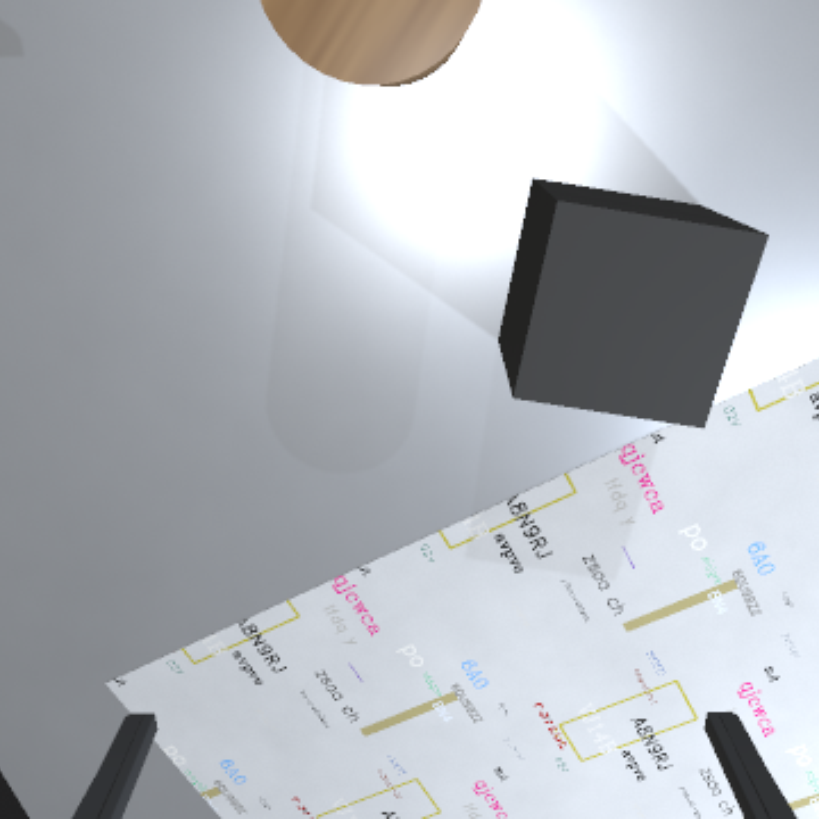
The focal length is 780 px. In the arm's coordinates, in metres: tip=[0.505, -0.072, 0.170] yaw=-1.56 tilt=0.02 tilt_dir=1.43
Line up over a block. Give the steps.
Block: at (624, 303)
Going straight down, the gripper lands at: (430, 433)
Gap right in the picture ≈ 0.049 m
Gap up in the picture ≈ 0.057 m
Picture right, in the arm's axes = (cos(yaw), sin(yaw)) = (cos(-1.56), sin(-1.56)) = (0.011, -1.000)
Picture up, in the arm's axes = (-sin(yaw), cos(yaw)) = (1.000, 0.011)
Move = gap right × picture right + gap up × picture up = 0.049 × (0.011, -1.000) + 0.057 × (1.000, 0.011) = (0.058, -0.048) m
New position = tip + move = (0.505, -0.072) + (0.058, -0.048) = (0.563, -0.120) m
Distance to move = √(0.058² + (-0.048)²) = 0.075 m
Lined up to begin with (within 0.02 m)? 0.075 ≥ 0.02, so no
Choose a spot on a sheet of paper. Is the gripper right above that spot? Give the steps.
Sheet of paper: at (610, 644)
Going straight down, the gripper lands at: (430, 433)
Gap right in the picture ≈ 0.067 m
Gap up in the picture ≈ -0.088 m
Picture right, in the arm's axes = (cos(yaw), sin(yaw)) = (cos(-1.56), sin(-1.56)) = (0.011, -1.000)
Picture up, in the arm's axes = (-sin(yaw), cos(yaw)) = (1.000, 0.011)
Move = gap right × picture right + gap up × picture up = 0.067 × (0.011, -1.000) + (-0.088) × (1.000, 0.011) = (-0.087, -0.068) m
New position = tip + move = (0.505, -0.072) + (-0.087, -0.068) = (0.418, -0.140) m
Distance to move = √((-0.087)² + (-0.068)²) = 0.110 m
Lined up (within 0.02 m)? 0.110 ≥ 0.02, so no
